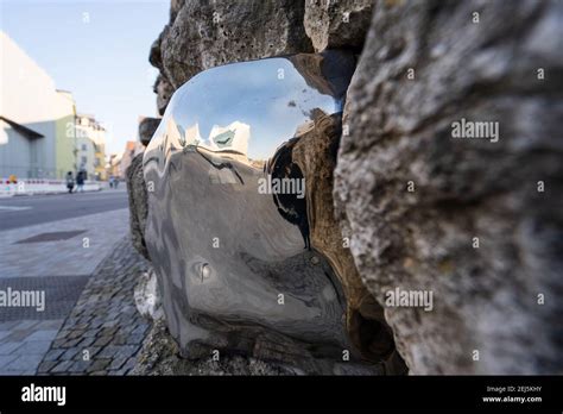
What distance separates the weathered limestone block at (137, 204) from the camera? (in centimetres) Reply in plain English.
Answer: The weathered limestone block at (137, 204) has a depth from the camera of 116.1 centimeters.
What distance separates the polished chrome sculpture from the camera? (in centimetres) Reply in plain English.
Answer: The polished chrome sculpture has a depth from the camera of 63.6 centimeters.
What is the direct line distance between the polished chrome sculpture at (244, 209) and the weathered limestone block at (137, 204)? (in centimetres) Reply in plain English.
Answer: The distance separating the polished chrome sculpture at (244, 209) and the weathered limestone block at (137, 204) is roughly 64.8 centimeters.
